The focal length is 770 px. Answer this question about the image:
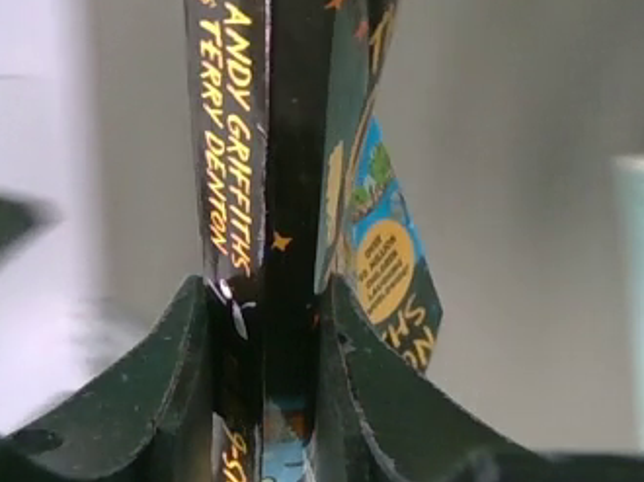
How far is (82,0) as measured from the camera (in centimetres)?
78.1

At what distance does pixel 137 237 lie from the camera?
0.74 m

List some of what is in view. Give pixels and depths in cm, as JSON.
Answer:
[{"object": "dark book", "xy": [293, 79], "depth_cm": 9.6}]

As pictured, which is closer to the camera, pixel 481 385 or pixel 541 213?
pixel 541 213

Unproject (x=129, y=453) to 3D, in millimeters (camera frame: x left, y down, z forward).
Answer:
(17, 19, 69)

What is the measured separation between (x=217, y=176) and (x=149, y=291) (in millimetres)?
645

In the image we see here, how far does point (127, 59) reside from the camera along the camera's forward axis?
0.70 m

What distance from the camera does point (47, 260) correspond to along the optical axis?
0.86 meters

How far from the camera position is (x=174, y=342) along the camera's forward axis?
4.13 inches

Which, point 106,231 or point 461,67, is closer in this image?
point 461,67

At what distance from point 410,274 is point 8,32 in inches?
28.68

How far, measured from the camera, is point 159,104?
2.165ft

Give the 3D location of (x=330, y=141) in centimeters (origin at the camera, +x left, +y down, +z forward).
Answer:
(-0.1, -1.4, 10.5)

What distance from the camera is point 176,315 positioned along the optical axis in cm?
11.7

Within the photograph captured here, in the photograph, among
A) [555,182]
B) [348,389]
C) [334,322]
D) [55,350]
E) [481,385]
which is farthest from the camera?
[55,350]

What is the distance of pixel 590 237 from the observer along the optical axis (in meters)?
0.33

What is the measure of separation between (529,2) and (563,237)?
10.5 centimetres

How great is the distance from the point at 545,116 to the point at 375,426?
286mm
